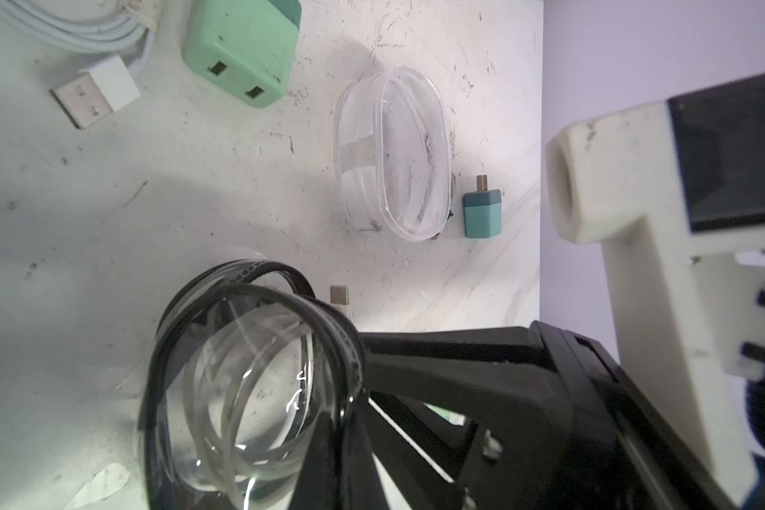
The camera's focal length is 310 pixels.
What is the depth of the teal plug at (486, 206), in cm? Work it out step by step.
Actual size ~ 3.9 cm
Edge pixels: (463, 206), (501, 206)
Apparent size = 501 - 463 = 38 px
Depth = focal length * actual size / apparent size = 310 * 3.9 / 38 = 31.8 cm
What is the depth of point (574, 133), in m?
0.080
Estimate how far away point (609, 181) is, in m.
0.077
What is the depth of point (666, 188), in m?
0.072
